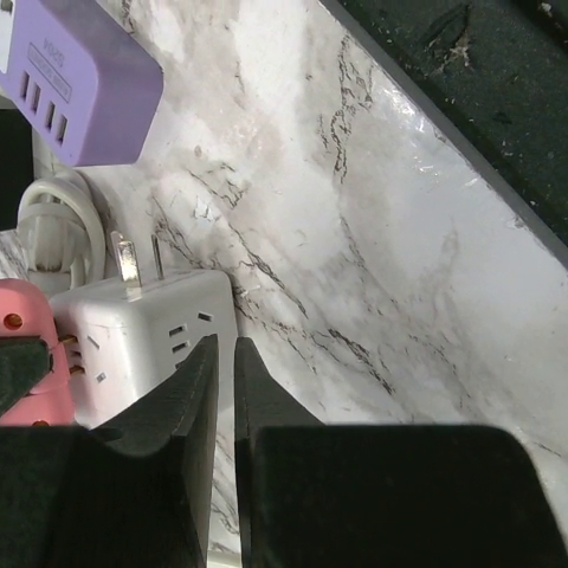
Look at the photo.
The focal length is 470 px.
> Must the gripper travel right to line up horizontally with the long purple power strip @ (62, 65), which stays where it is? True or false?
false
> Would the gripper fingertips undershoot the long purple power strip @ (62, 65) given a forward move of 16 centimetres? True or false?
false
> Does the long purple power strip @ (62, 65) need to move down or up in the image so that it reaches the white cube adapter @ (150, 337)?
down
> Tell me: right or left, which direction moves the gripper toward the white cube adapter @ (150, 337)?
left
